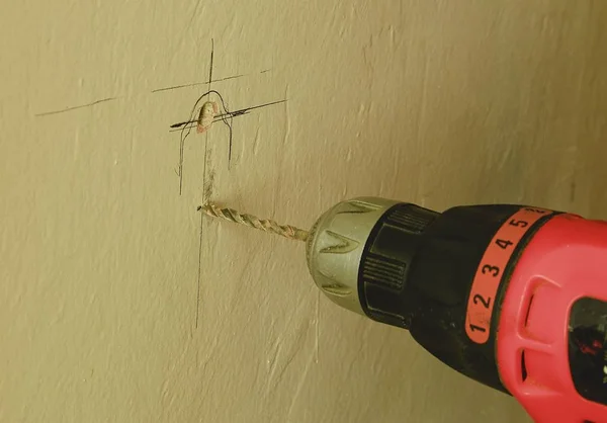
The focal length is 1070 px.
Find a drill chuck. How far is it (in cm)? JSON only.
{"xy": [343, 247], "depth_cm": 41.6}
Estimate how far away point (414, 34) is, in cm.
52.0
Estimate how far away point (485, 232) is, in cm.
39.6
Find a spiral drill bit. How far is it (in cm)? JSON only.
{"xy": [255, 222], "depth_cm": 43.0}
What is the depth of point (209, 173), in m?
0.423
